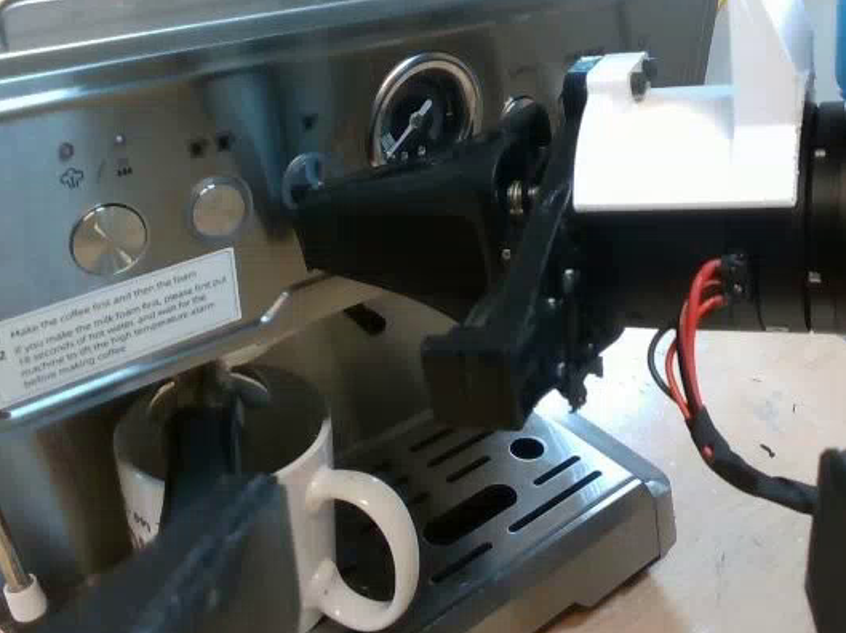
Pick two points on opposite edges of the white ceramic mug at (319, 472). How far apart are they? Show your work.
True size ≈ 11.2 cm
Edge pixels: (285, 372), (374, 631)
Size in pixels = √((374 − 285)² + (631 − 372)²) = 274 px
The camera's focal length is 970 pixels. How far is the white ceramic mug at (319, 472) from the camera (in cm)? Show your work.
Depth = focal length × true size ÷ size in pixels = 970 × 11.2 ÷ 274 = 39.6 cm
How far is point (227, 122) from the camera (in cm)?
25.6
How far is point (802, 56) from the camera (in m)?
0.21
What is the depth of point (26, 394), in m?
0.25
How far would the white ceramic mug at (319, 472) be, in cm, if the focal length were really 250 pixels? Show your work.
Depth = focal length × true size ÷ size in pixels = 250 × 11.2 ÷ 274 = 10.2 cm
